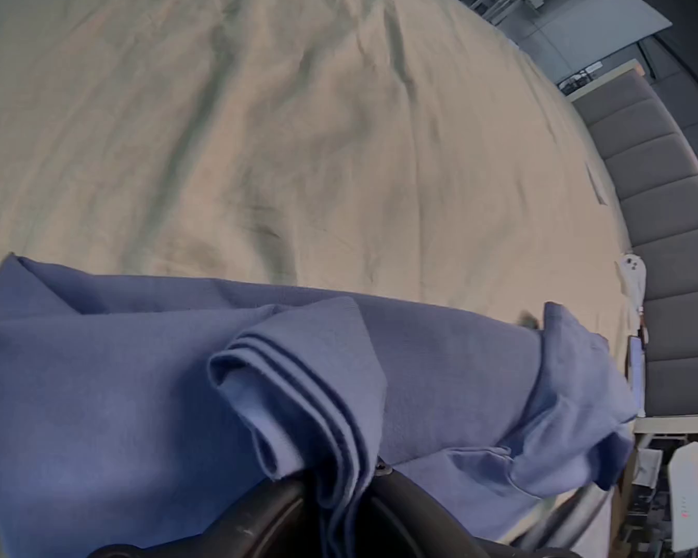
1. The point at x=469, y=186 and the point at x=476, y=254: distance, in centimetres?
5 centimetres.
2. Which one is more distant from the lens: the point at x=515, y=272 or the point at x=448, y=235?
The point at x=515, y=272.
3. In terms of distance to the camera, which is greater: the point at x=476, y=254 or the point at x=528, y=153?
The point at x=528, y=153.
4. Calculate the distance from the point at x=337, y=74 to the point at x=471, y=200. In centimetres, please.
12 centimetres.
